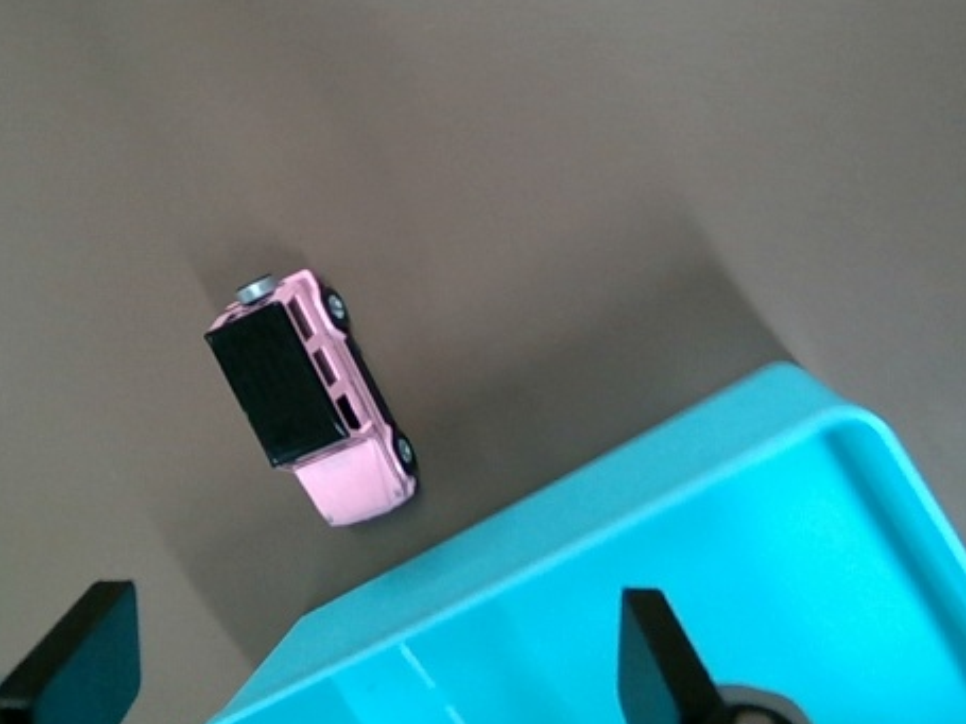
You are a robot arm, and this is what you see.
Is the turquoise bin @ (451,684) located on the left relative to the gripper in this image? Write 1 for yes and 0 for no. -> 0
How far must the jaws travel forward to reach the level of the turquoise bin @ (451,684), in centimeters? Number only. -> 26.3
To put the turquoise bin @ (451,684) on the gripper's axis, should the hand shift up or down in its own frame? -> down
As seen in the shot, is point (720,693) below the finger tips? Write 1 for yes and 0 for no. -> 1
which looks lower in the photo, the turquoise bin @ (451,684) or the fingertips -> the turquoise bin @ (451,684)
